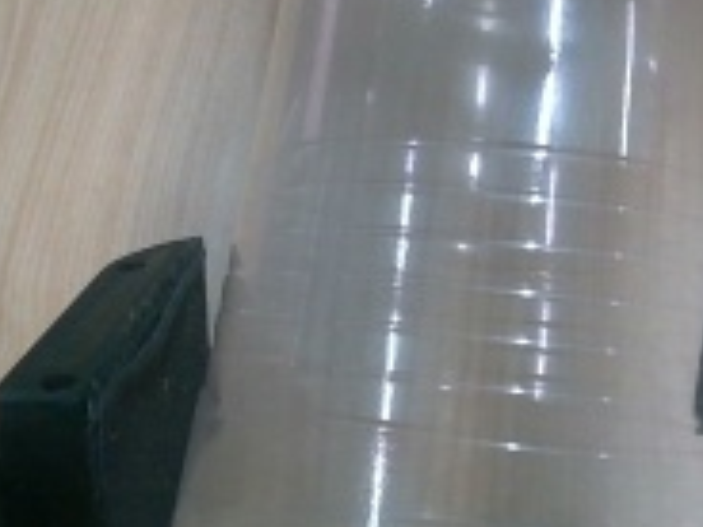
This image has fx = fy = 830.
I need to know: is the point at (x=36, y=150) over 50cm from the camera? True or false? false
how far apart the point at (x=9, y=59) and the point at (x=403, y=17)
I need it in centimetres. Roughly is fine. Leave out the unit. 20
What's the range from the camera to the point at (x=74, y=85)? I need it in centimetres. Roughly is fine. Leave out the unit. 23
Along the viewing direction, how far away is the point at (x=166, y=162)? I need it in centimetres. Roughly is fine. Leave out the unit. 21
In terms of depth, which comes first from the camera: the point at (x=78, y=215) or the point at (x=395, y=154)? point at (x=395, y=154)
